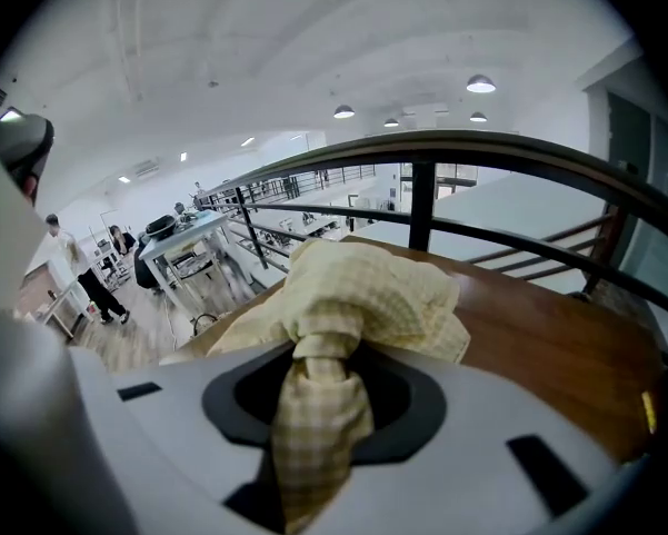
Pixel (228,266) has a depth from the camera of 2.1 meters.
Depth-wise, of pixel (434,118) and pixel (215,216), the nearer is pixel (215,216).
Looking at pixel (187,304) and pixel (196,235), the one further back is pixel (187,304).
